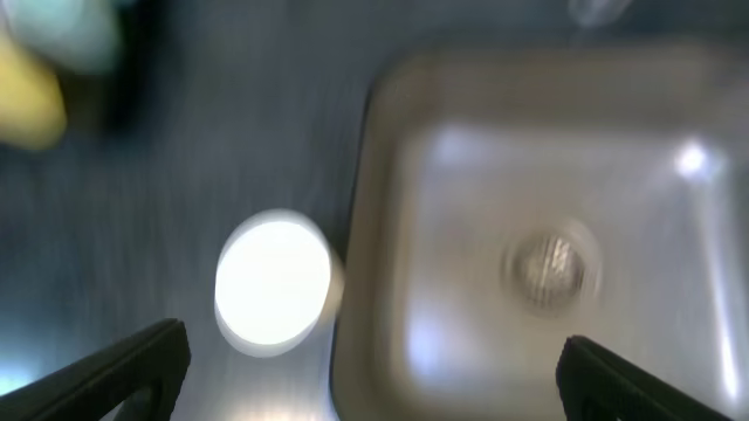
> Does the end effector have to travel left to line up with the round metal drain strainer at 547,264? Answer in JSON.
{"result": false}
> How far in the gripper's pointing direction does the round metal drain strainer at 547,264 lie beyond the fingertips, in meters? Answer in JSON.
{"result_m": 0.210}
